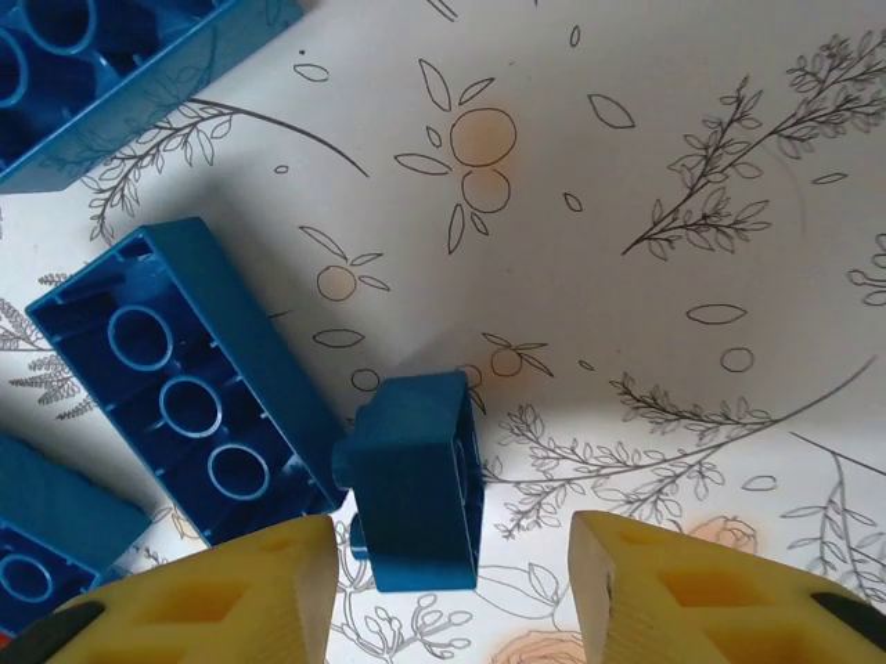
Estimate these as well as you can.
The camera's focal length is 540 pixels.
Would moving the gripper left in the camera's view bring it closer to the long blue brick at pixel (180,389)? Yes
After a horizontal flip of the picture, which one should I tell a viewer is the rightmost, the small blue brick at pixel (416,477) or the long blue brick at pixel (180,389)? The long blue brick
